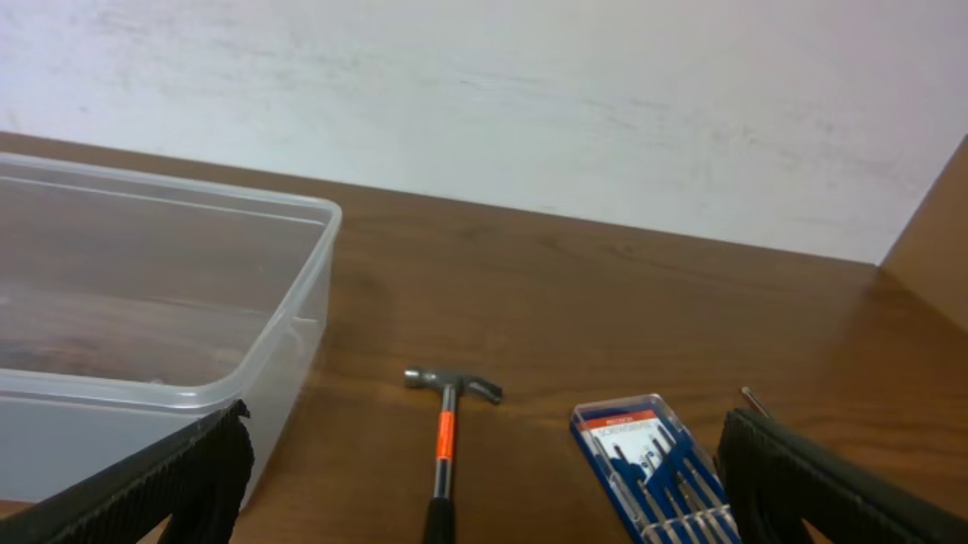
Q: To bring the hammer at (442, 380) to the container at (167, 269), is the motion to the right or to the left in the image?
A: left
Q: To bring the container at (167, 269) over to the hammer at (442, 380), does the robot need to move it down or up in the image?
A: down
